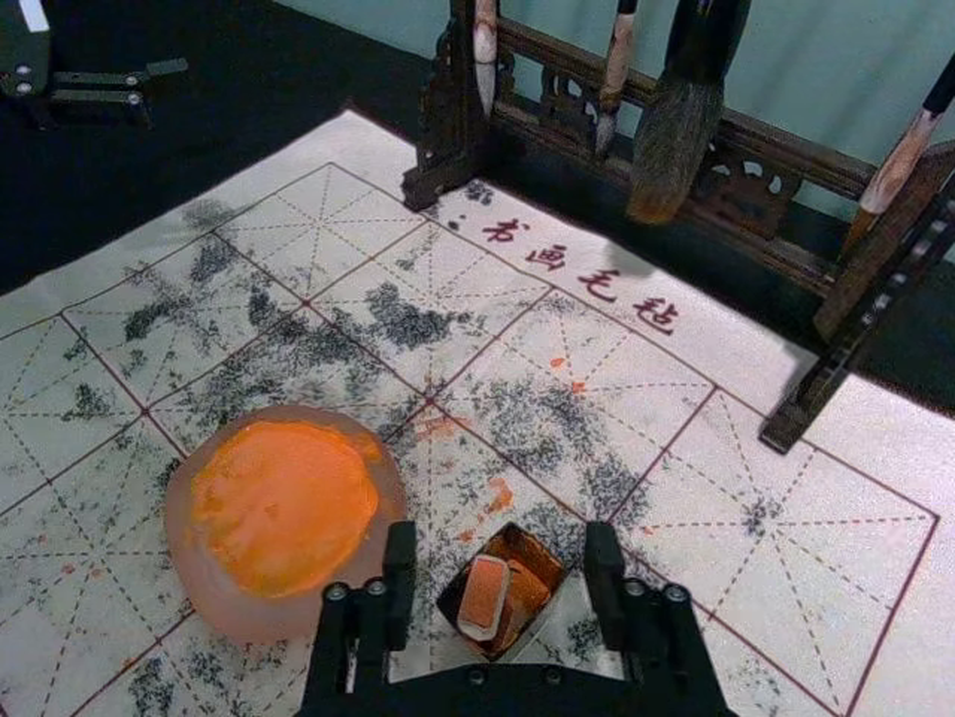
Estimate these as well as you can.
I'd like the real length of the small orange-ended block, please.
0.9 inches

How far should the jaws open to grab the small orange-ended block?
0.5 inches

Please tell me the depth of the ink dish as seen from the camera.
8.9 inches

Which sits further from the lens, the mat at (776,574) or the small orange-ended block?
the mat

